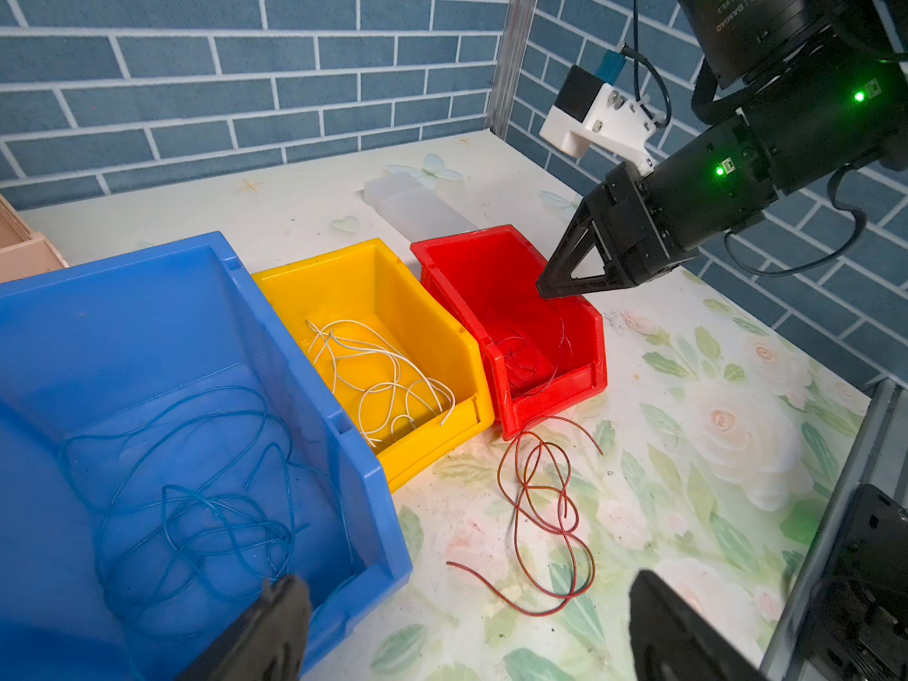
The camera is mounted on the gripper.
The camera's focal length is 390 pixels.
Input: What depth would a depth sensor at the camera report for the red plastic bin at pixel (538, 338), in cm? No need to be exact.
Output: 40 cm
Input: distance from fingertips to the yellow plastic bin at pixel (356, 282), in cm? No need to be exact.
Output: 30 cm
Input: By how much, and which way, is the blue plastic bin at pixel (73, 352) off to the side of the gripper, in cm? No need to be exact.
Output: left 24 cm
Input: Does the ray from the fingers go within 5 cm of the red plastic bin at pixel (538, 338)? Return a boolean.
Output: false
Input: Camera distance of the blue plastic bin at pixel (73, 352), in cm? No need to be exact.
Output: 24 cm
